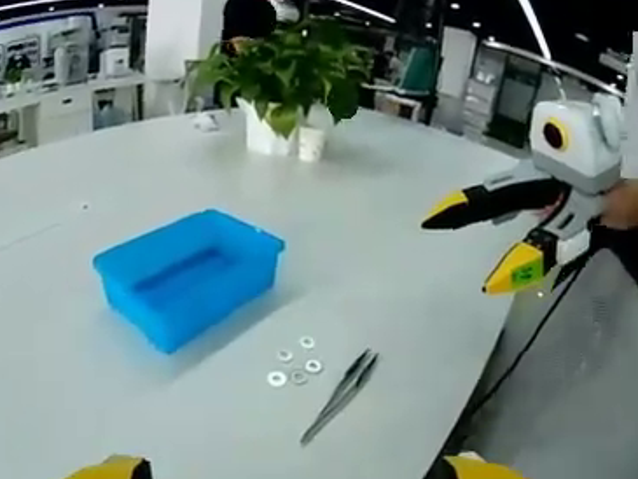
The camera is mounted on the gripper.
Kindly provide the distance between the point at (138, 390) and the point at (563, 446). I need it in inches. 14.5 in
i need the depth for the point at (138, 390)
I need it in inches. 10.0 in
Does the point at (191, 42) or the point at (563, 446) sit farther from the camera? the point at (191, 42)
When you look at this photo, can you tell me which of the two, the point at (457, 39) or the point at (228, 273), is positioned farther away from the camera that took it? the point at (457, 39)
How far off is the point at (257, 404) from whoever took this picture (inches)? 10.5 in
Tell me the distance from the camera to the point at (544, 268). I need it in inches. 9.2 in
